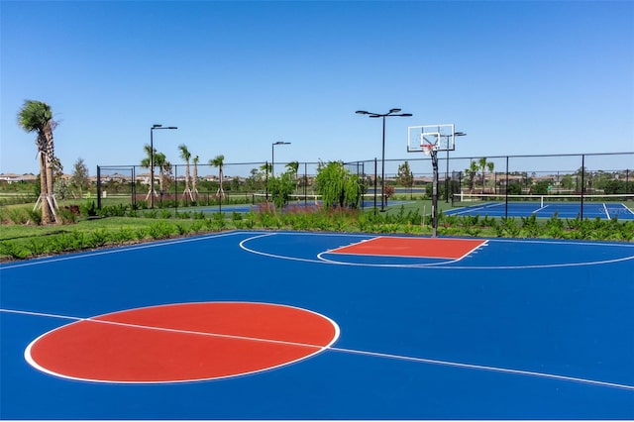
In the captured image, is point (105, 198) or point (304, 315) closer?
point (304, 315)

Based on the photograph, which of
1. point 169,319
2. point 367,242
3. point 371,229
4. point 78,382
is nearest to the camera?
point 78,382

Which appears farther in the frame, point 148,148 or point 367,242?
point 148,148

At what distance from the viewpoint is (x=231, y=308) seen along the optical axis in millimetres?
7027

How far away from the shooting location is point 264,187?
4106 cm

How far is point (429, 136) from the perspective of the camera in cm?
1792

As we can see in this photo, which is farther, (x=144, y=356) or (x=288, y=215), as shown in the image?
(x=288, y=215)

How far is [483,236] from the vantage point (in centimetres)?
1611

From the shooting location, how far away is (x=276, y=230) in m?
18.3

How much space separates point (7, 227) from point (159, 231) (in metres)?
6.77

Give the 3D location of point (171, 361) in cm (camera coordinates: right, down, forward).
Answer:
(-136, 141, 496)

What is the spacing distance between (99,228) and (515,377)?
53.9 ft

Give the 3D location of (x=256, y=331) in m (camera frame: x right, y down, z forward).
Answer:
(-0.68, 1.35, 5.93)

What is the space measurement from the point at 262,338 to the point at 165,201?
29080 mm

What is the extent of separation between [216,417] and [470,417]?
1774mm

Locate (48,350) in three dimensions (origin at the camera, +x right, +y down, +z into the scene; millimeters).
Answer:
(-2720, 1408, 5355)

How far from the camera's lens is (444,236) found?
53.2ft

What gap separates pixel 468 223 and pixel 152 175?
62.1ft

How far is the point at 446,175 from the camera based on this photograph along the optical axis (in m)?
32.4

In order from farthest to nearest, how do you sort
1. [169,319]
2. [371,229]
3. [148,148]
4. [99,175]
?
1. [148,148]
2. [99,175]
3. [371,229]
4. [169,319]

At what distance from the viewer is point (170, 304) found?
730 centimetres

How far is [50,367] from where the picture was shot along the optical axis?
15.9 ft

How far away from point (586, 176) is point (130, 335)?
38.5 metres
